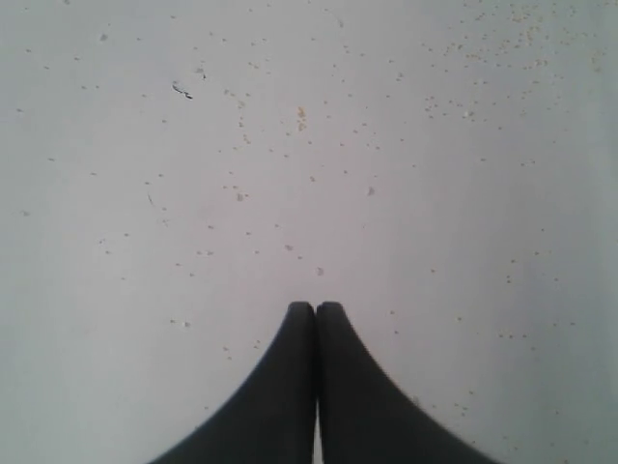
Measured from the camera, the point at (439, 309) is 285 millimetres away.
Measured from the camera, the point at (31, 338) is 264 millimetres away.
Measured from the camera, the point at (68, 188) is 279 millimetres away.
Measured from the camera, the point at (509, 410) is 278 millimetres away.
Measured from the camera, the point at (407, 195) is 295 millimetres away.
Measured from the camera, the point at (565, 172) is 306 millimetres away.
The camera sees the point at (530, 376) at a depth of 282 millimetres.
